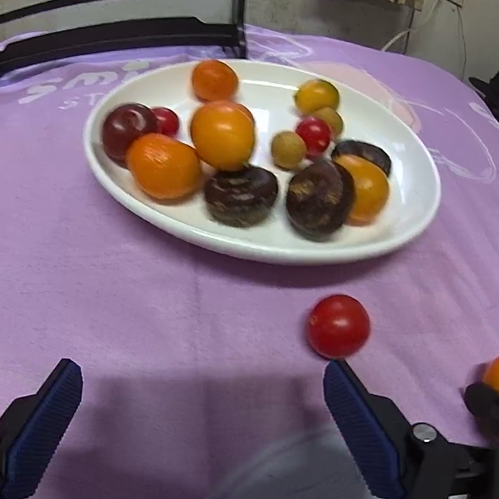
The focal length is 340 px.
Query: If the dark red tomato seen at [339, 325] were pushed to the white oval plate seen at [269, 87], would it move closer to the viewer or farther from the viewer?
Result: farther
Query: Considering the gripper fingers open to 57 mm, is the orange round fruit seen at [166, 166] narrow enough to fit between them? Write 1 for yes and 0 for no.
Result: 1
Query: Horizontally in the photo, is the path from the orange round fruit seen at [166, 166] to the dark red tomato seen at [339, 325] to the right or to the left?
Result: right
